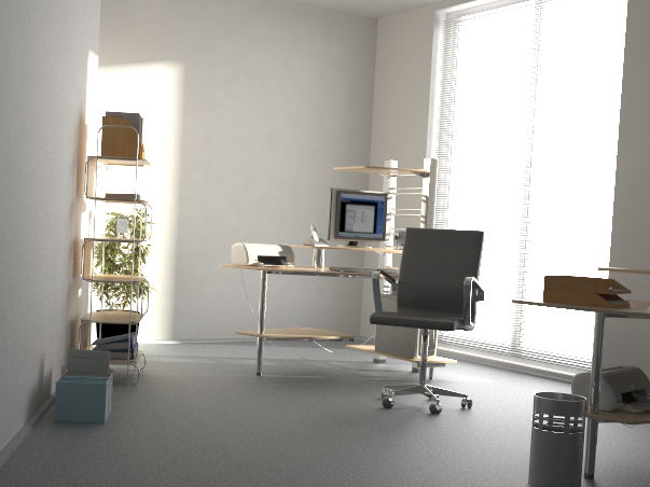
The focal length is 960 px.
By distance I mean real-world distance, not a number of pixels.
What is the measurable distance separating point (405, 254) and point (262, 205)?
2679mm

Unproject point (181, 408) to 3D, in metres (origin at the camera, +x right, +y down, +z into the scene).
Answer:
(-0.77, 0.89, 5.08)

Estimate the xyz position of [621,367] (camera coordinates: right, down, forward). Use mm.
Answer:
(1383, 584, 4543)

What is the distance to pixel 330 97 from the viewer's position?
344 inches

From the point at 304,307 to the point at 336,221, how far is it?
6.44 feet

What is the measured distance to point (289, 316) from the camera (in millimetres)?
8578

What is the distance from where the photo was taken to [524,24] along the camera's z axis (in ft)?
25.3

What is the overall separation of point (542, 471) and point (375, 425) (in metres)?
1.25

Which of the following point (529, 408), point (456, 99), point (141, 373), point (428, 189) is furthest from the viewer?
point (456, 99)

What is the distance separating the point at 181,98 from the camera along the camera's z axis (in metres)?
7.90

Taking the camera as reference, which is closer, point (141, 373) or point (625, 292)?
point (625, 292)

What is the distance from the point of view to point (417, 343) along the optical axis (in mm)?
6671

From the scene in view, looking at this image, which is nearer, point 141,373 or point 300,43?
point 141,373

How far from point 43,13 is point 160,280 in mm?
3722

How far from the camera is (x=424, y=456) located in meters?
4.33

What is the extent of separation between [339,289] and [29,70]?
16.8 feet

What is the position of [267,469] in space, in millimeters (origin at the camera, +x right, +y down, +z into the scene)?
(-236, 933, 3910)

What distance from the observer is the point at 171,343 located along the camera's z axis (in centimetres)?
790

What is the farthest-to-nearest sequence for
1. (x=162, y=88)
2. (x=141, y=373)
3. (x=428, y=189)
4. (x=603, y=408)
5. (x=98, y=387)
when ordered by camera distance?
(x=162, y=88) > (x=428, y=189) > (x=141, y=373) > (x=98, y=387) > (x=603, y=408)

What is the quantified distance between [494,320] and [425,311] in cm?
215

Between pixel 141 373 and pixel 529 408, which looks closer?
pixel 529 408

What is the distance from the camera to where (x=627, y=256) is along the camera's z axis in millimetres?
6586

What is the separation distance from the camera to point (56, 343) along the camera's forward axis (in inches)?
206
